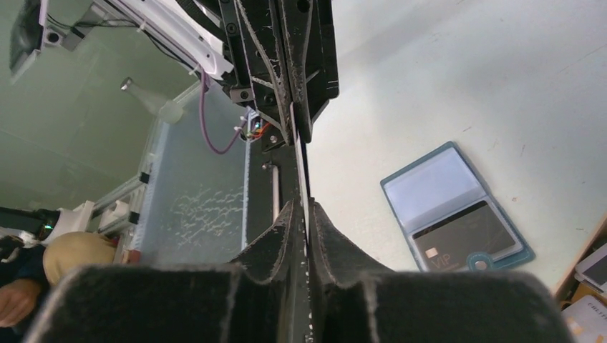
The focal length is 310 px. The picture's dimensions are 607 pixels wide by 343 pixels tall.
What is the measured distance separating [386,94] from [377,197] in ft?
0.566

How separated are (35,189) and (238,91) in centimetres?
176.4

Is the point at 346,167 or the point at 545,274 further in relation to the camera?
the point at 346,167

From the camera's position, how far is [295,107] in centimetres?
15.3

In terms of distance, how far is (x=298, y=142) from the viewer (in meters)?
0.152

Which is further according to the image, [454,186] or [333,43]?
[454,186]

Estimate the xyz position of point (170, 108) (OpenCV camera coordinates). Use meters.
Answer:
(-0.401, -0.186, 0.910)

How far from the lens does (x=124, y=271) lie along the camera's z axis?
34 mm

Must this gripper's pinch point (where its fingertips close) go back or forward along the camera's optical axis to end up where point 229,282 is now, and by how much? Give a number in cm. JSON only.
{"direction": "back", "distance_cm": 11.4}

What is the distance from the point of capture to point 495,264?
29.5 centimetres

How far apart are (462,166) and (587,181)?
111 millimetres

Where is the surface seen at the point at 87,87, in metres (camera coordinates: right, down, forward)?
(-0.937, -0.361, 1.310)

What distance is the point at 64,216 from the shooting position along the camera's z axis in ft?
2.955

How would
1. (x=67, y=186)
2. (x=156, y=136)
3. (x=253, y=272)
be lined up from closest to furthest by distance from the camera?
(x=253, y=272) < (x=156, y=136) < (x=67, y=186)

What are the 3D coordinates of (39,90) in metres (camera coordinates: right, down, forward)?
(-1.080, -0.330, 1.237)

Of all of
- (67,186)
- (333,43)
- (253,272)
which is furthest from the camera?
(67,186)

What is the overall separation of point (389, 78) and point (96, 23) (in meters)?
0.736

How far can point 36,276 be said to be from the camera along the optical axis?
844 mm

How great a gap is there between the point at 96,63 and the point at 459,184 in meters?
1.478

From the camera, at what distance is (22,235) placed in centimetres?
85.3

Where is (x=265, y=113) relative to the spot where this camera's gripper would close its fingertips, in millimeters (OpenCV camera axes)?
(-25, -55, 55)

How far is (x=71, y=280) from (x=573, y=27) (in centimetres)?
50.5

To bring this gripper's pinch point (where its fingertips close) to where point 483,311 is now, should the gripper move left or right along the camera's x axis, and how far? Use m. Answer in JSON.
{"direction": "right", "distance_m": 0.019}

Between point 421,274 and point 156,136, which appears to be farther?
point 156,136

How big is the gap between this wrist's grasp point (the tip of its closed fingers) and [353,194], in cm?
29.7

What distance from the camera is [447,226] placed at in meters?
0.335

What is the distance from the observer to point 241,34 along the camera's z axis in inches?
7.76
